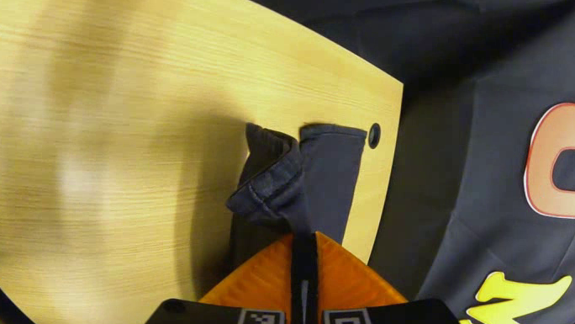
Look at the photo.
Which is nearer in depth, pixel [255, 58] or the wooden bench near [109, 141]?
wooden bench near [109, 141]
Please estimate how far the wooden bench near [109, 141] lies from the jeans near [298, 180]. (in inches) Leave out the unit.
6.7
Which of these is closer to the viewer: pixel [248, 192] or pixel [150, 73]?
pixel [248, 192]
Please tell me whether pixel [332, 122] or the jeans near [298, 180] is farther from the camera.
pixel [332, 122]
Find the depth of pixel [158, 47]. (in inches) Leave out the unit.
8.1
Camera-to-pixel [504, 156] range, in inches? Leave out the unit.
17.4
Guess how far pixel [121, 229] is from the lens. (in inches) Leave out the unit.
8.7
